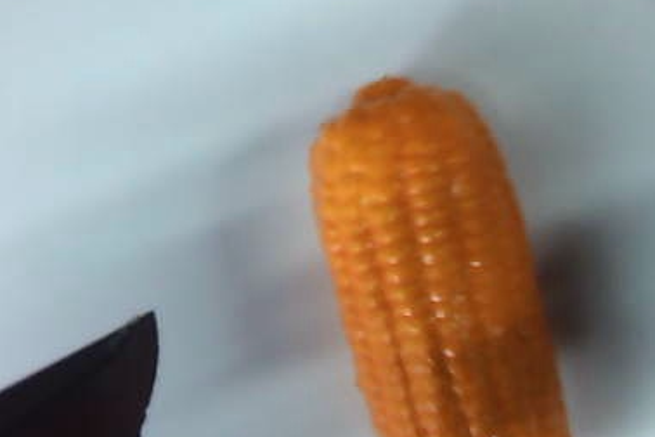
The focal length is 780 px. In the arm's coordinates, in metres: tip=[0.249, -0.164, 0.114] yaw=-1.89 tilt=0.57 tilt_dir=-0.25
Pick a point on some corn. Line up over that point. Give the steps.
Corn: pixel (420, 217)
Where the gripper would land: (438, 341)
Offset right in the picture ≈ -0.004 m
Offset up in the picture ≈ 0.028 m
Picture right, in the arm's axes = (cos(yaw), sin(yaw)) = (cos(-1.89), sin(-1.89)) = (-0.314, -0.949)
Picture up, in the arm's axes = (-sin(yaw), cos(yaw)) = (0.949, -0.314)
Move = offset right × picture right + offset up × picture up = -0.004 × (-0.314, -0.949) + 0.028 × (0.949, -0.314) = (0.028, -0.005) m
Target = tip + move = (0.249, -0.164) + (0.028, -0.005) = (0.277, -0.169) m
Length of the move = √(0.028² + (-0.005)²) = 0.028 m
Lined up before moving (within 0.02 m)? 0.028 ≥ 0.02, so no
